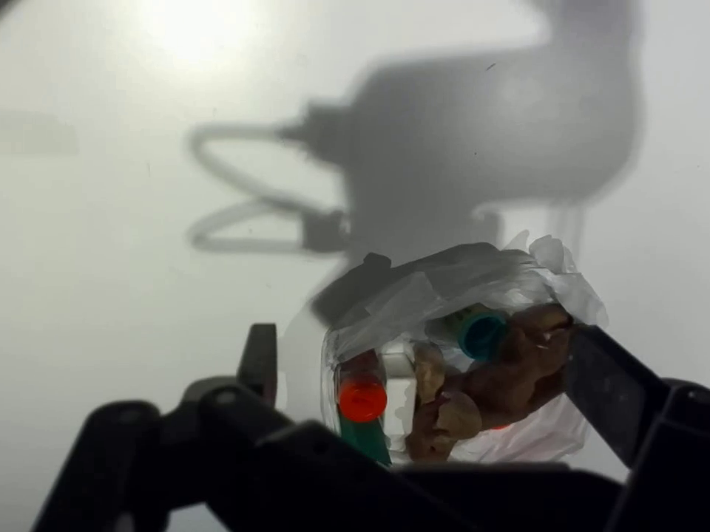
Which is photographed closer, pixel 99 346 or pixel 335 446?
pixel 335 446

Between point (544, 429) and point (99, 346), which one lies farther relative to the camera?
point (544, 429)

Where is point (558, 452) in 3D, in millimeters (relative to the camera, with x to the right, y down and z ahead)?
(230, 213, 634)

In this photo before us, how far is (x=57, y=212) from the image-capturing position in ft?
1.629

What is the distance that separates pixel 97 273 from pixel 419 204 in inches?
12.88

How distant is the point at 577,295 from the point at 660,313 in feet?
0.567

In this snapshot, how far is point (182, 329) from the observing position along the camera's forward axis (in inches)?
22.02

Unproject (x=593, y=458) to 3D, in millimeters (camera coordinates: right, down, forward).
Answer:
(301, 245, 708)

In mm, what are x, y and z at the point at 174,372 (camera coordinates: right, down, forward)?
(-196, 116, 577)

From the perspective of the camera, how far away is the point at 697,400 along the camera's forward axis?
0.386 ft

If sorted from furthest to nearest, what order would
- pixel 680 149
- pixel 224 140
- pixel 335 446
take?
pixel 680 149 > pixel 224 140 > pixel 335 446

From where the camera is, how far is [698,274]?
0.622 m

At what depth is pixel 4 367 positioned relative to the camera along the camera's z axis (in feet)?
1.793

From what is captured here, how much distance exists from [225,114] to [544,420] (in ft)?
1.570

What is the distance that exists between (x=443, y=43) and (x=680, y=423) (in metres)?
0.452

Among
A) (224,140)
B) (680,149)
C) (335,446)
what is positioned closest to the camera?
(335,446)

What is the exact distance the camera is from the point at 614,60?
521 millimetres

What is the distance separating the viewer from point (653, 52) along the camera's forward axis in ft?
1.720

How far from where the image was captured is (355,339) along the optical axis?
50.9 cm

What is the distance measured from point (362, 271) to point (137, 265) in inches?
8.92

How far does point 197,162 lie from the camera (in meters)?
0.499

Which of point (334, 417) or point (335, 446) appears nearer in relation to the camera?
point (335, 446)

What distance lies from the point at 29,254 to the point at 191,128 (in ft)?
0.667
